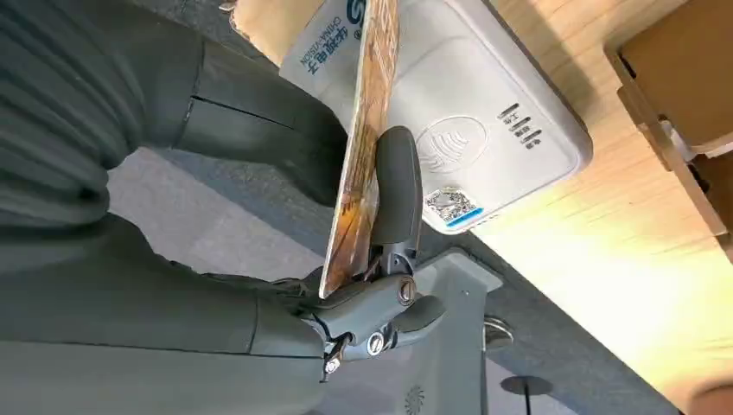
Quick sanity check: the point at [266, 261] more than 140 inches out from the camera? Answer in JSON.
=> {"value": false}
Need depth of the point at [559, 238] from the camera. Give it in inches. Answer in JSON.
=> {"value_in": 9.2}
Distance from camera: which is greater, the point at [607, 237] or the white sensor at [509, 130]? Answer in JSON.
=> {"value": "point at [607, 237]"}
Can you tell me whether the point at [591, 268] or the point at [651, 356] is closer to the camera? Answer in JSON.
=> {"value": "point at [591, 268]"}
